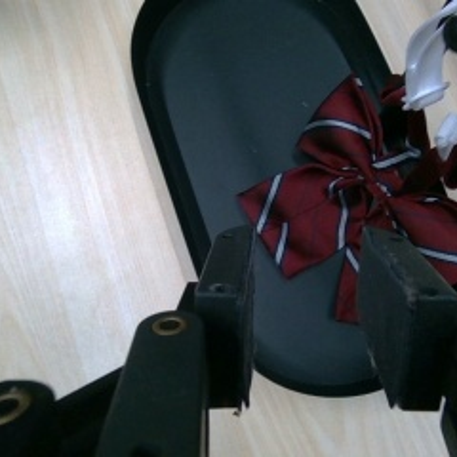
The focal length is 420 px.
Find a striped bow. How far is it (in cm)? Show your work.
Location: (368, 183)
Edges: (301, 136), (451, 282)
Size in pixels = √((451 − 301)² + (282 − 136)²) = 209 px
Actual size ≈ 12.4 cm
Depth = focal length × actual size / size in pixels = 420 × 12.4 / 209 = 24.9 cm
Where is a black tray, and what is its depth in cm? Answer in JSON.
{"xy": [242, 61], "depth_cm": 29.1}
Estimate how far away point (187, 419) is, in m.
0.051
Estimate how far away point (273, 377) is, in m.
0.252
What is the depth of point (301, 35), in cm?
29.6
